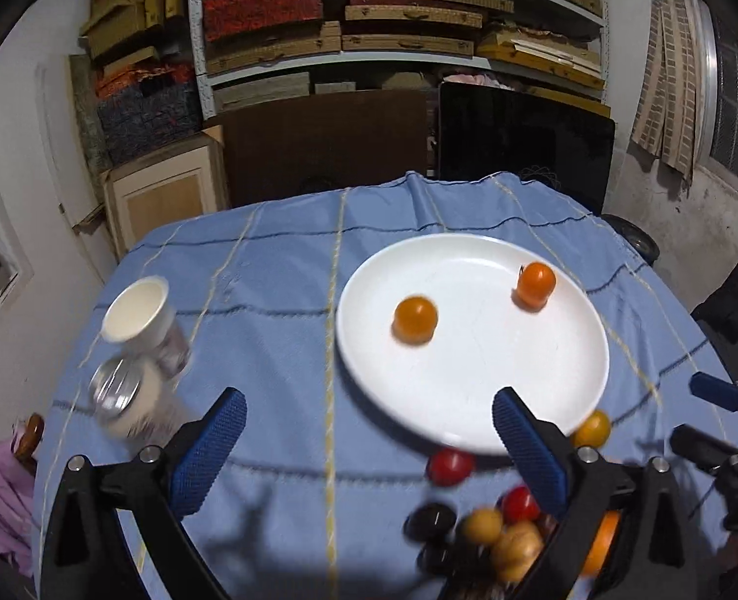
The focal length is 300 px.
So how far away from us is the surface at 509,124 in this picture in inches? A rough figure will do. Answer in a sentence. From the lens, the surface at 509,124 is about 39 in away.
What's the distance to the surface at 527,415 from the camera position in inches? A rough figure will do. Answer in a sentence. The distance from the camera to the surface at 527,415 is 3 in.
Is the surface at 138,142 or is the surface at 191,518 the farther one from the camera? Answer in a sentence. Comparing the surface at 191,518 and the surface at 138,142, the more distant object is the surface at 138,142.
